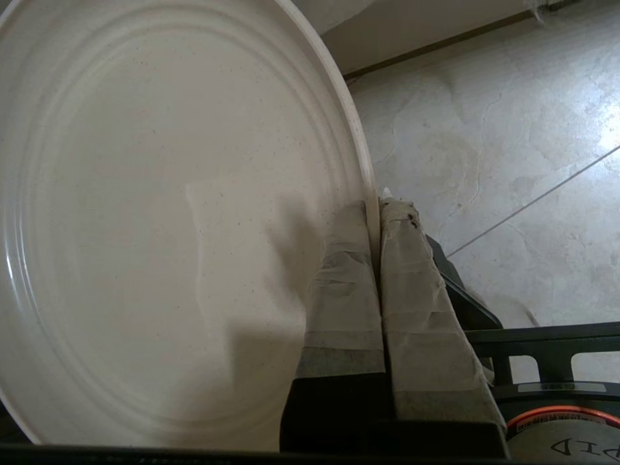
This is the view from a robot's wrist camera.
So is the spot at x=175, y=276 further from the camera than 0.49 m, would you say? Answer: no
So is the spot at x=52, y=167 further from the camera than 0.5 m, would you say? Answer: no
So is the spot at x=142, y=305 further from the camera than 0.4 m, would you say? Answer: no
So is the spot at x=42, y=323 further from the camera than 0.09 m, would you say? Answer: yes
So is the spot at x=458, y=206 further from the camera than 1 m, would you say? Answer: no
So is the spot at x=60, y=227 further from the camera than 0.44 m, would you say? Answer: no
